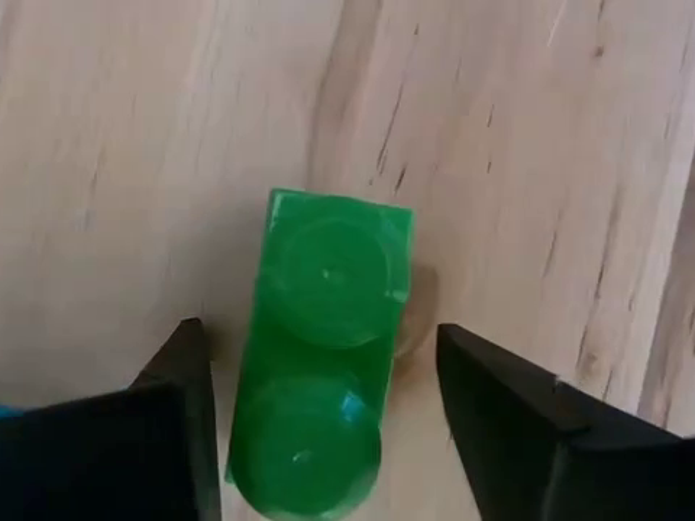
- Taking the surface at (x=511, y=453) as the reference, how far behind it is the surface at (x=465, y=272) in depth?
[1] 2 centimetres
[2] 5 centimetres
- 2
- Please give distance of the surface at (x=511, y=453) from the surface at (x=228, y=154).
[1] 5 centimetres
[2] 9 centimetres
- 2
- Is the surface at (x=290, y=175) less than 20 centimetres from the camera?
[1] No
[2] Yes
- 2
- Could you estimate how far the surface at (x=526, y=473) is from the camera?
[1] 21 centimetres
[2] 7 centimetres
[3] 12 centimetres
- 2
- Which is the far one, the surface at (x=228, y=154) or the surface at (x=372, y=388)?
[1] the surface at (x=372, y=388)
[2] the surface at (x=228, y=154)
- 2
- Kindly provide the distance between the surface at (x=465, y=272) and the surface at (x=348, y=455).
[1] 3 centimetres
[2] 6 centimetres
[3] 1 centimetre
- 2
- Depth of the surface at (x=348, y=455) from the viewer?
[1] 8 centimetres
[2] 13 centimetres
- 1
